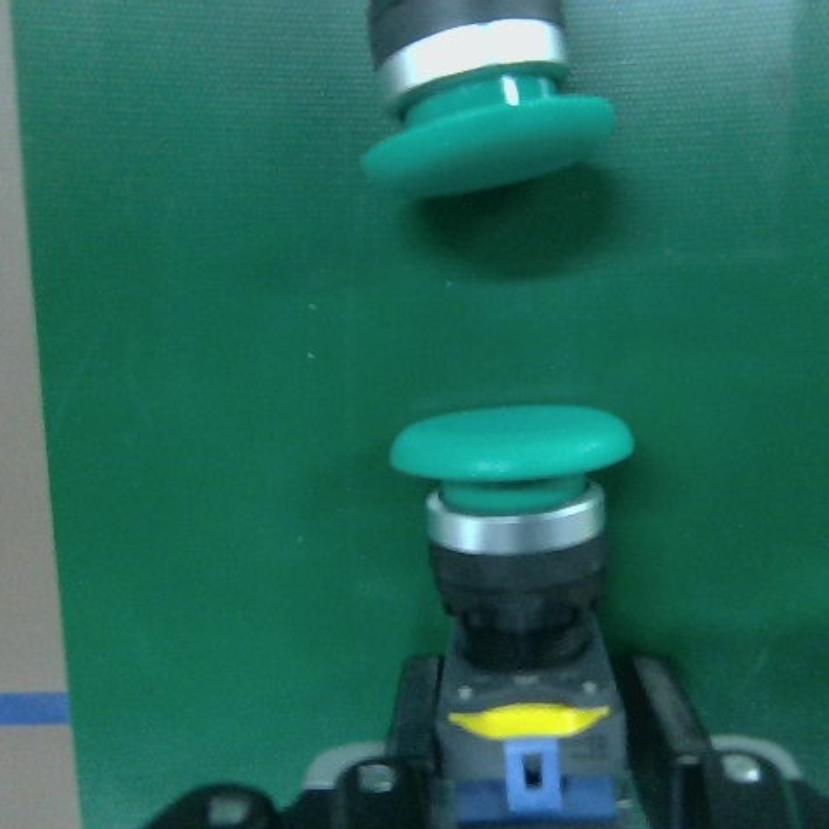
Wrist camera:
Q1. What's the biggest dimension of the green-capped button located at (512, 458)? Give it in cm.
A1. 3.8 centimeters

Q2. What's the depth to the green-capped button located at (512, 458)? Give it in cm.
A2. 12.0 centimeters

